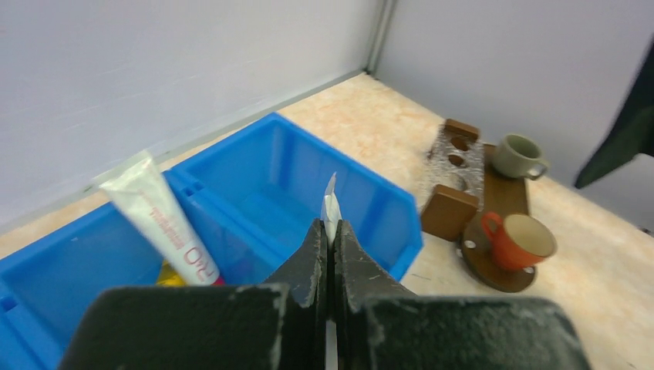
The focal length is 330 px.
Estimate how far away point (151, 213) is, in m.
0.29
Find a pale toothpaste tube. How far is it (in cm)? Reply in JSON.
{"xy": [135, 185], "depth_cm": 28.3}
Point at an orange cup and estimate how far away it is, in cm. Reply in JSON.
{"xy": [523, 240], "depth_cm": 38.5}
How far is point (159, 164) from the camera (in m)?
0.49
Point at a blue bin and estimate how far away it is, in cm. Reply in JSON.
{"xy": [260, 175], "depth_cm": 44.7}
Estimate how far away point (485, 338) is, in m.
0.03
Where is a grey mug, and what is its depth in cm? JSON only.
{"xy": [518, 159], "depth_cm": 52.0}
